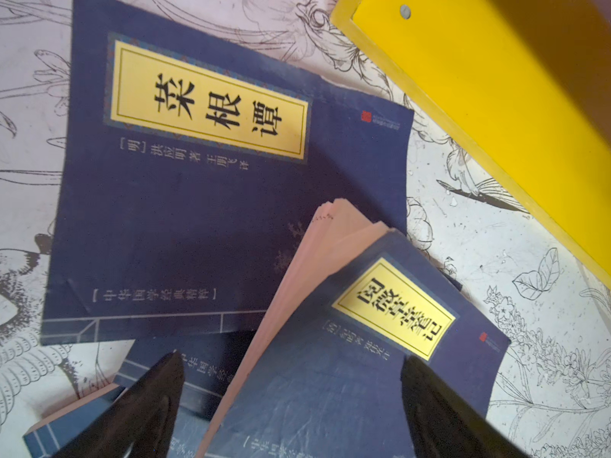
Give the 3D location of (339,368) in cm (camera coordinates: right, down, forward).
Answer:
(1.6, 6.4, 12.9)

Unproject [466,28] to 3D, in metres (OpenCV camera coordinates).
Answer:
(0.127, -0.148, 0.208)

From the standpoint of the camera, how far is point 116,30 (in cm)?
10.2

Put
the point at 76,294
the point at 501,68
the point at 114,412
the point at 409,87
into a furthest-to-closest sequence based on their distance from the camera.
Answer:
the point at 501,68 → the point at 409,87 → the point at 76,294 → the point at 114,412

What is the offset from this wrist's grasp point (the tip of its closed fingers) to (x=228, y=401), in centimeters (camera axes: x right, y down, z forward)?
(-2.6, 1.9, 1.3)

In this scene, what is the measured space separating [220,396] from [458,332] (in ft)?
0.48

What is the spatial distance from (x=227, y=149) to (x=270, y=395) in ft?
0.36

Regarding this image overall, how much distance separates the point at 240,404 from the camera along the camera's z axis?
109 millimetres

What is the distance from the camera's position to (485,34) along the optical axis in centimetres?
21.5

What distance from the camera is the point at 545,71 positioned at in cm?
23.9

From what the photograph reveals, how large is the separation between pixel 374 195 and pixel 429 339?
0.09 metres

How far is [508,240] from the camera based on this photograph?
243 millimetres

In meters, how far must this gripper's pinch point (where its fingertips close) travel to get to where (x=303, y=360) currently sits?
0.02

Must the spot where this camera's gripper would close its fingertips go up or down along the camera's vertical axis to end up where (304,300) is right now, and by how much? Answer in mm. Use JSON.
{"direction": "up", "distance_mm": 21}

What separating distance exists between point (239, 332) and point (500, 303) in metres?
0.23

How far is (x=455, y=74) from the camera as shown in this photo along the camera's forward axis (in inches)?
8.10

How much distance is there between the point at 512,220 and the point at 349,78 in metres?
0.19

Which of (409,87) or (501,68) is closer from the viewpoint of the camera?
(409,87)

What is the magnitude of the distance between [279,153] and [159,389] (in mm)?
108

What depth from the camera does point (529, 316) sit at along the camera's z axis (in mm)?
254

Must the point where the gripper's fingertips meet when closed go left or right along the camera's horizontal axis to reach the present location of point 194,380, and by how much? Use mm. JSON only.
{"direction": "left", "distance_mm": 46}

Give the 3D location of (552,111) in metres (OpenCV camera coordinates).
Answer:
(0.221, -0.099, 0.243)

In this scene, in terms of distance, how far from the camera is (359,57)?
189mm

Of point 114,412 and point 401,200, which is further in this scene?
point 401,200

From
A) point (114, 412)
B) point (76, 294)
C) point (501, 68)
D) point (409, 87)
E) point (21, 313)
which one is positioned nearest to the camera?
point (114, 412)

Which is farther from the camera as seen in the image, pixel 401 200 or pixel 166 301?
pixel 401 200

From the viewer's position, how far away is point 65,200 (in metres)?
0.10
